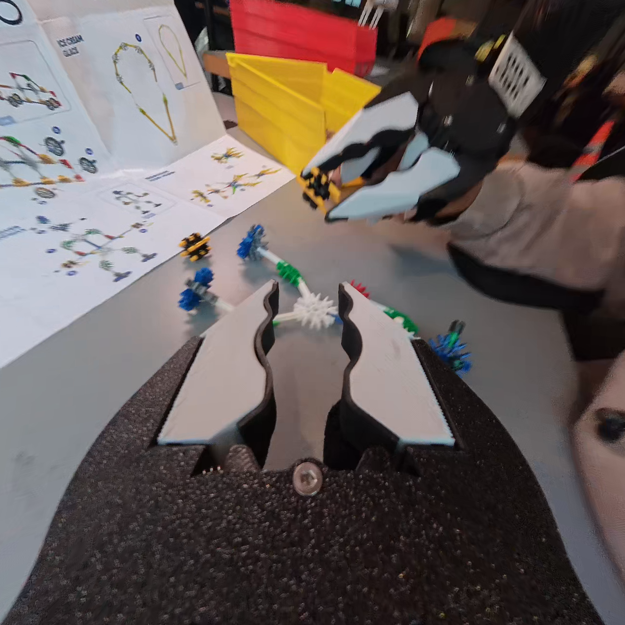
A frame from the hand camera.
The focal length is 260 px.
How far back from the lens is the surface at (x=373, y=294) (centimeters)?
27.1 centimeters
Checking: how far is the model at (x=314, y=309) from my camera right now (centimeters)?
23.4 centimeters
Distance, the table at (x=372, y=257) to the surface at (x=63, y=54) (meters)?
0.372 meters
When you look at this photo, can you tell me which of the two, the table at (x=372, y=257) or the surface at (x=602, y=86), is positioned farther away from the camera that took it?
The surface at (x=602, y=86)
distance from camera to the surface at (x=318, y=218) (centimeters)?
34.7 centimeters
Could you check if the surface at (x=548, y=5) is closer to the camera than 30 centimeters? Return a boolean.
True
